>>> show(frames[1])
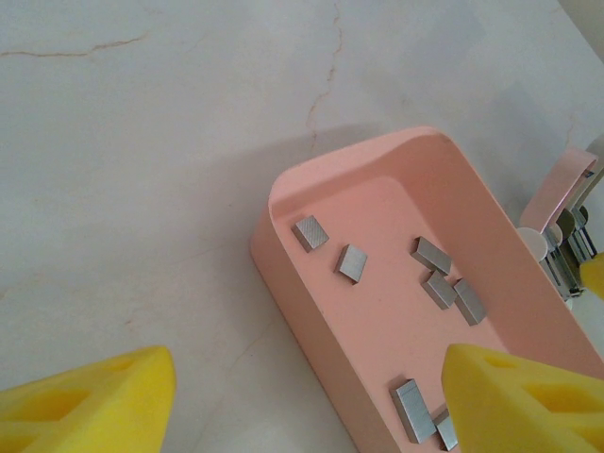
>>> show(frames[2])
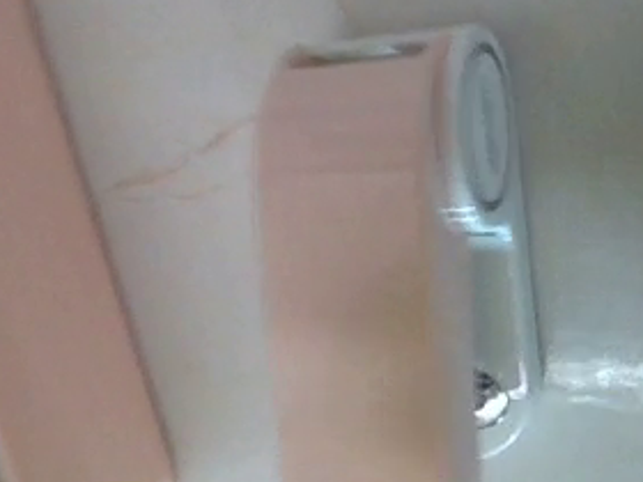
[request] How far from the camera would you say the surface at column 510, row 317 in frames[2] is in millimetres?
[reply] 131 millimetres.
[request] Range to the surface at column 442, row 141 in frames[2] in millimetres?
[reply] 103 millimetres.
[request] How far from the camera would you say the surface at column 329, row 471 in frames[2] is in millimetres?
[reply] 112 millimetres.
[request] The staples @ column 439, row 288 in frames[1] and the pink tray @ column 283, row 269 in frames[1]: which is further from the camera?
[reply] The staples.
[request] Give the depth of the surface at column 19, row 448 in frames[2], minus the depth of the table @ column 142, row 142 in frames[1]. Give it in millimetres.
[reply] -46 millimetres.
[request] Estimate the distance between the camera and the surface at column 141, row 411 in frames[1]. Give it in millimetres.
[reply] 77 millimetres.
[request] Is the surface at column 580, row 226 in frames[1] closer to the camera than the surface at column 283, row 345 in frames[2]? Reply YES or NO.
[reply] NO.
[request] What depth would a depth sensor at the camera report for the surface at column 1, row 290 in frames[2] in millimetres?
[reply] 130 millimetres.
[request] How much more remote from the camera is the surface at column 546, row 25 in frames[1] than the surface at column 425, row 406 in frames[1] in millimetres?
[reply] 314 millimetres.
